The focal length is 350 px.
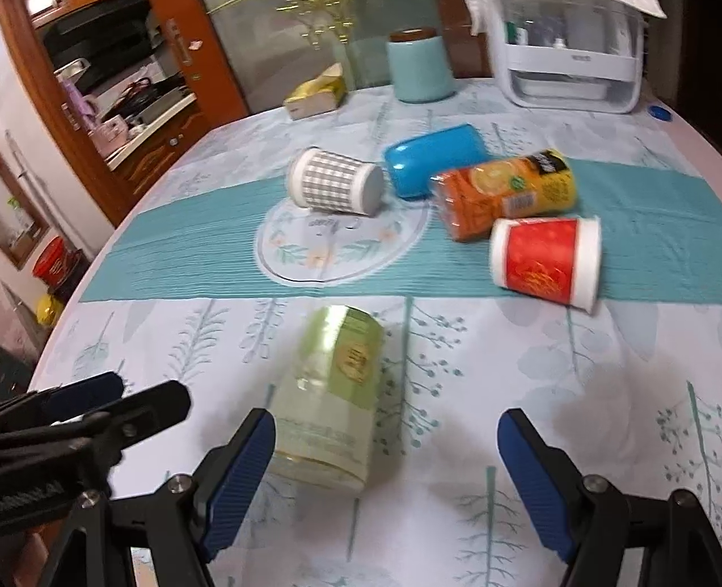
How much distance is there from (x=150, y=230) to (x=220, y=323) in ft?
1.123

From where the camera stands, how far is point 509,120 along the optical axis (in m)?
0.448

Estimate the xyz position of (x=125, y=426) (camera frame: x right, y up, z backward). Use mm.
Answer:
(-88, -46, -99)

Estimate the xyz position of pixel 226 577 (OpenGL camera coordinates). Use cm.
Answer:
(-9.9, -19.2, -16.7)

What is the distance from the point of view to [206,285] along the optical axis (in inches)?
14.44

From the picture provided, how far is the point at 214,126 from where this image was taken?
85.7cm

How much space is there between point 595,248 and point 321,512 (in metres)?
0.244

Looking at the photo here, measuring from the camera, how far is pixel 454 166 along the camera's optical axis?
32.3 cm

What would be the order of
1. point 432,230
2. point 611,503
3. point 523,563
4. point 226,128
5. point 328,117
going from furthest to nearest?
point 226,128
point 328,117
point 432,230
point 523,563
point 611,503

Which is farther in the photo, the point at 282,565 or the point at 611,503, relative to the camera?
the point at 282,565

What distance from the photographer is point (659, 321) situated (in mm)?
200

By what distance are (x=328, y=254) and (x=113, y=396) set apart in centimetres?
23.3

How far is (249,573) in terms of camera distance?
16.8 centimetres

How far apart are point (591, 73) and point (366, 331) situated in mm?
529

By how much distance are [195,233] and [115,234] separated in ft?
1.030

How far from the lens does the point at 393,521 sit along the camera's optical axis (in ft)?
0.574

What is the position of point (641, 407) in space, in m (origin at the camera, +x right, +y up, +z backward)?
(0.189, -0.074, -0.168)

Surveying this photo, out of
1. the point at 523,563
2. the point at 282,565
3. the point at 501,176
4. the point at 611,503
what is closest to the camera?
the point at 611,503

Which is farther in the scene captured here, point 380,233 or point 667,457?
point 380,233

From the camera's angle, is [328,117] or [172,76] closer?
[328,117]

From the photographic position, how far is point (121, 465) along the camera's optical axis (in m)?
0.244

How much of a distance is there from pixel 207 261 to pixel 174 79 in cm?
197.4

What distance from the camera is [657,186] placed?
0.291 m
